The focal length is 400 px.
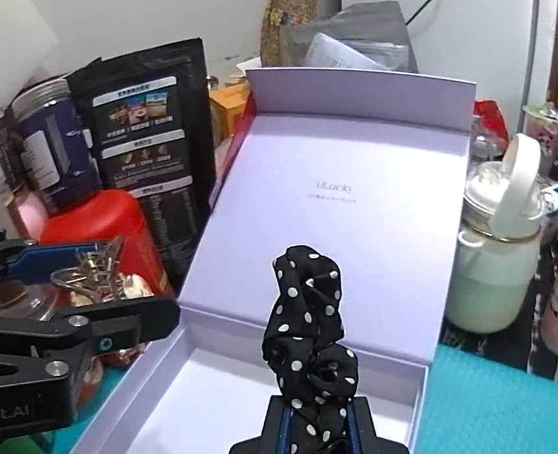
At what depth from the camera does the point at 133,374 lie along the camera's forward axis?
296 mm

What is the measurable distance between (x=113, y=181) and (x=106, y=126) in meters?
0.06

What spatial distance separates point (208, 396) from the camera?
324 millimetres

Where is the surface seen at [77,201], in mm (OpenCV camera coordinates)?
(-185, -30, 338)

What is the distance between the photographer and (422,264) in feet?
0.98

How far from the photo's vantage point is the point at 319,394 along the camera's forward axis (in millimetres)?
108

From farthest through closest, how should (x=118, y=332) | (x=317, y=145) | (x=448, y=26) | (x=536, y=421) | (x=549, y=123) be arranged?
(x=448, y=26) → (x=549, y=123) → (x=317, y=145) → (x=536, y=421) → (x=118, y=332)

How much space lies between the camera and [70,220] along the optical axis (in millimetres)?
317

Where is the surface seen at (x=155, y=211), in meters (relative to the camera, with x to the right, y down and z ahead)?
(-0.127, -0.019, 0.403)

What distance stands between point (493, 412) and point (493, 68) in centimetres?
79.3

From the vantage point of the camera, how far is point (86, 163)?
0.34 metres

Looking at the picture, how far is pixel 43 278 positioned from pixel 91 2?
0.46 metres

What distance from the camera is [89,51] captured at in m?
0.47

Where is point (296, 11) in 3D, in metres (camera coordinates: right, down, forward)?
(0.020, -0.370, 0.615)

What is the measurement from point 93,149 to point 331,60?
31.3 centimetres

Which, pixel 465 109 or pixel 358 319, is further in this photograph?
pixel 465 109

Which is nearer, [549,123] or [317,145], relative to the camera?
[317,145]

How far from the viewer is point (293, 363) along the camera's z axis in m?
0.11

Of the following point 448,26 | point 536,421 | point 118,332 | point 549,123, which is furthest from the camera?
point 448,26

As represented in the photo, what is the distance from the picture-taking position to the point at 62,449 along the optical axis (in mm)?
286

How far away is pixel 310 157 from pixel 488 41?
26.61 inches

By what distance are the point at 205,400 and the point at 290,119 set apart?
286mm

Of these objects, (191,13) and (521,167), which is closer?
(521,167)
